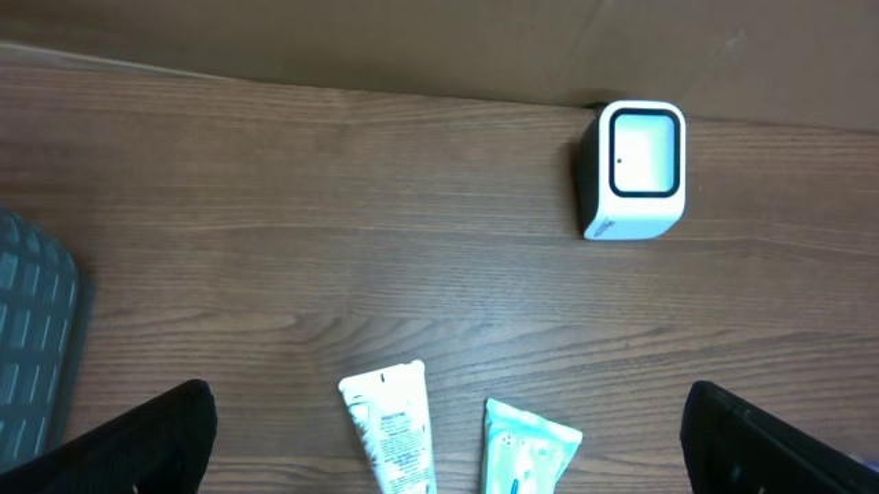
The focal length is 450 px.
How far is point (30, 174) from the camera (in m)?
0.43
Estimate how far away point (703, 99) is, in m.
0.51
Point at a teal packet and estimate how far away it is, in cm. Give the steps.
Position in the image: (532, 445)
Edges: (485, 445), (575, 450)
Size in pixels = √((575 - 485)² + (450 - 445)²) = 90 px
True size ≈ 8.2 cm
Depth = focal length · true size / size in pixels = 450 · 8.2 / 90 = 41.0 cm
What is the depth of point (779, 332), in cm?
47.5
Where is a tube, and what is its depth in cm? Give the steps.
Position in the image: (382, 393)
Edges: (358, 434), (429, 426)
Size in pixels = √((429 - 358)² + (434 - 426)²) = 71 px
True size ≈ 6.0 cm
Depth = focal length · true size / size in pixels = 450 · 6.0 / 71 = 38.0 cm
